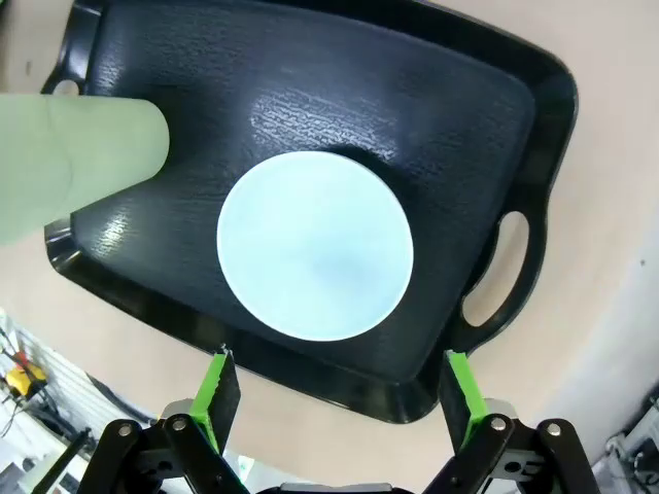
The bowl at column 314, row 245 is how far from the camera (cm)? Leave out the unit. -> 20.5
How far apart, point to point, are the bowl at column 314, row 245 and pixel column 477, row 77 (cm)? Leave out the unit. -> 14.5
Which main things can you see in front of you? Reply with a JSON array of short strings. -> ["black tray", "round pale blue dish-like object", "pale green cylindrical object", "gripper fingers"]
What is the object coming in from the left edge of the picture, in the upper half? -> A pale green cylindrical object
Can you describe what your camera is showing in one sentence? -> A black tray with a handle lies on a light surface with a round pale blue object on it and a pale green cylinder at the left, while my two gripper fingers show at the bottom.
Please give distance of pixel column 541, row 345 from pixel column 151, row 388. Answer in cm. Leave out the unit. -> 38.9
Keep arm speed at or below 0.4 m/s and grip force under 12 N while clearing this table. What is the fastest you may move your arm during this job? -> 0.4 m/s
